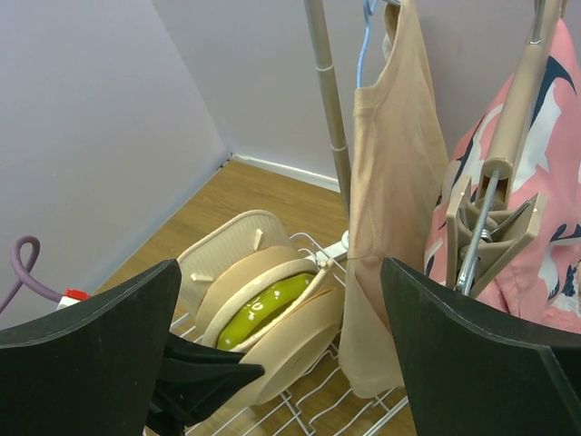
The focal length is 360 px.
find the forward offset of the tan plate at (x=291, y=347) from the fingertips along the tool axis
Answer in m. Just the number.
0.063
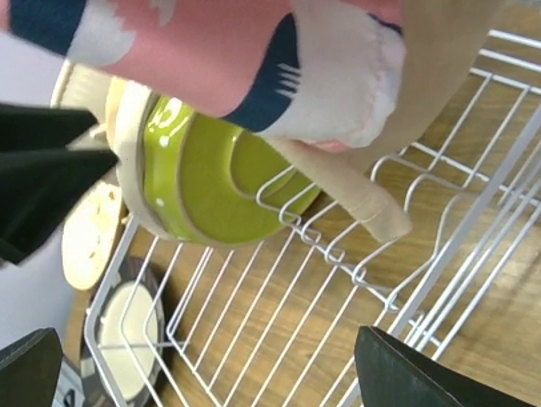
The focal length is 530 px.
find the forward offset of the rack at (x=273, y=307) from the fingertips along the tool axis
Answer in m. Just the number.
0.217
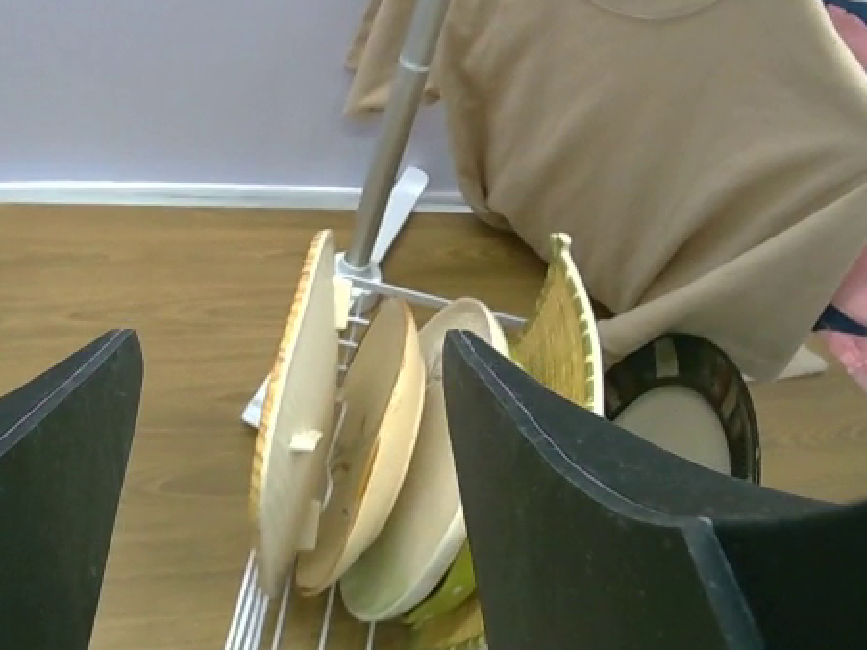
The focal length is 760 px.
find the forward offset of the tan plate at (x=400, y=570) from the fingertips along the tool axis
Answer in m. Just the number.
0.051
